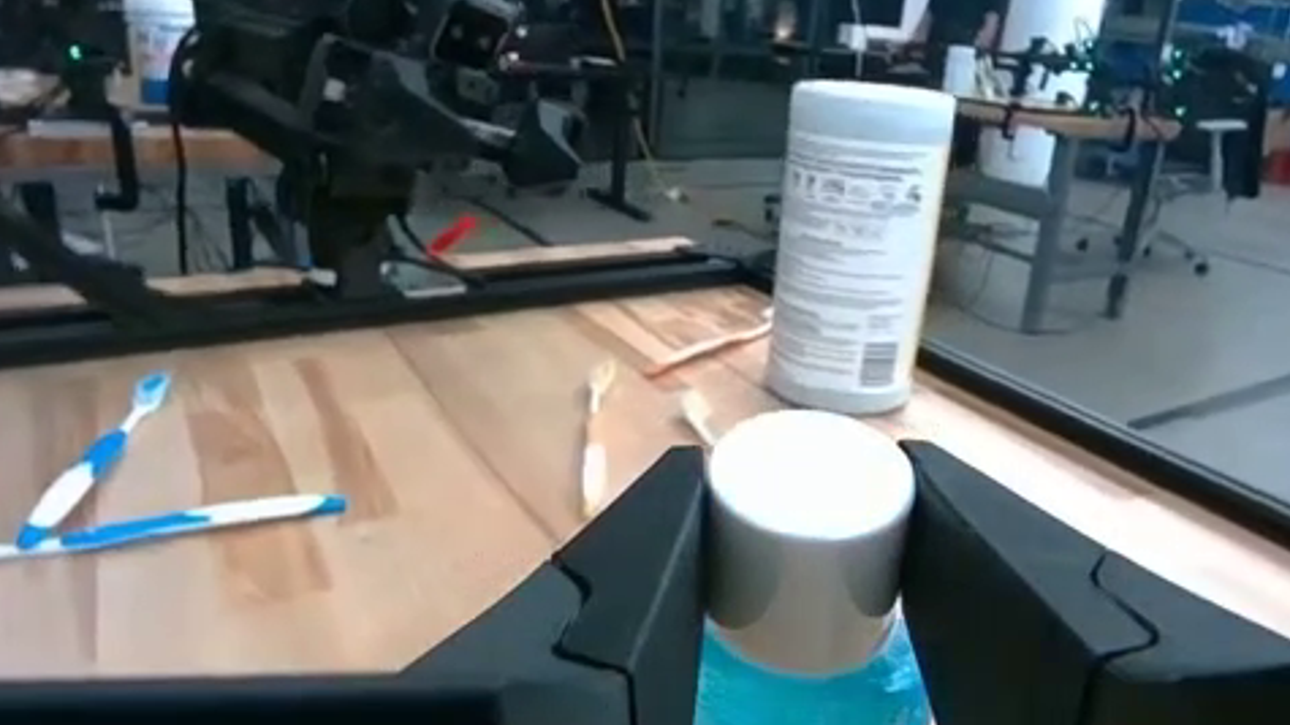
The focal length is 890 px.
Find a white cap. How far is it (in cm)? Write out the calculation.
Location: (810, 479)
Endpoints: (812, 411), (812, 672)
Apparent span = 672 − 411 = 261 px
Actual span ≈ 2.9 cm
Depth = focal length × actual span / apparent span = 890 × 2.9 / 261 = 9.9 cm
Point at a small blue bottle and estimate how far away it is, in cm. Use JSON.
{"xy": [810, 712], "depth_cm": 9.9}
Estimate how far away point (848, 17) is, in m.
4.283
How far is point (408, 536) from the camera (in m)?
0.430
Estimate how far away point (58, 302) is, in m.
0.624
